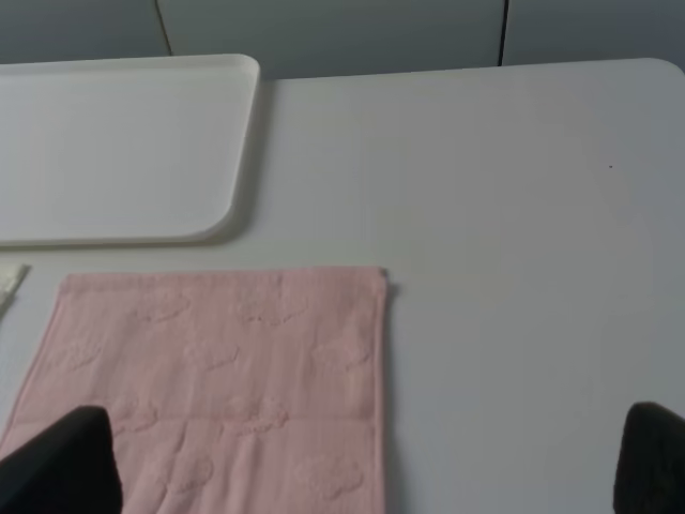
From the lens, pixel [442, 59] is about 781 mm away.
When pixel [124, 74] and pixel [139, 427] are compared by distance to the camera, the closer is pixel [139, 427].
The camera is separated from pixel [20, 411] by 434 mm.
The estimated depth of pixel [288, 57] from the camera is 790 mm.
